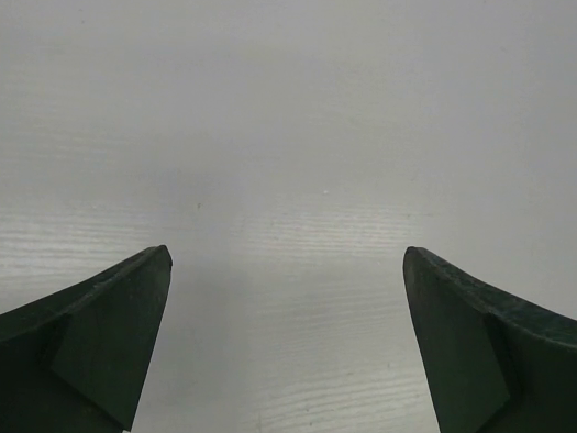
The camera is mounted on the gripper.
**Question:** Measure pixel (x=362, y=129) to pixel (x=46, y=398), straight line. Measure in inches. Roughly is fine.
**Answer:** approximately 10 in

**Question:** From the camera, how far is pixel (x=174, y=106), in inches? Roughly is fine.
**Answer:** approximately 10 in

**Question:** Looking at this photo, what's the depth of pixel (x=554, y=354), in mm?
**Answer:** approximately 62 mm

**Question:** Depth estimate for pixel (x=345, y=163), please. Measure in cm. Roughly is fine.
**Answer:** approximately 29 cm

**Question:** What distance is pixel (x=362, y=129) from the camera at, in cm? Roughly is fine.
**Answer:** approximately 29 cm

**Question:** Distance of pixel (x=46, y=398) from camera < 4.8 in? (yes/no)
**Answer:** yes

